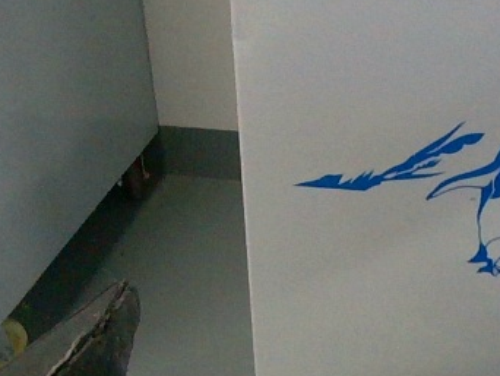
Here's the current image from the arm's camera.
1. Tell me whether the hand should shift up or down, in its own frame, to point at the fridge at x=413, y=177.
Down
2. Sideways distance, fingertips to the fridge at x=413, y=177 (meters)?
Right by 0.045m
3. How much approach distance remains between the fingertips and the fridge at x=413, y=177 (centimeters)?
About 20.8cm
